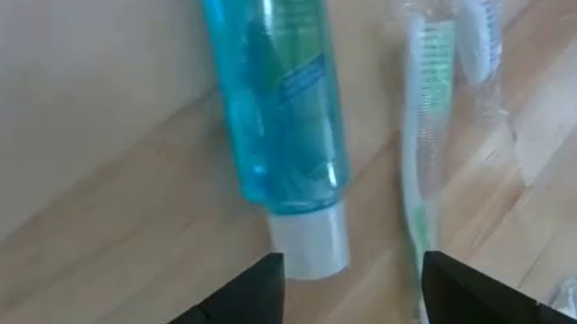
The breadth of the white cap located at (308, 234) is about 2.3 centimetres.
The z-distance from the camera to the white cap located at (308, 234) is 12.4 centimetres.
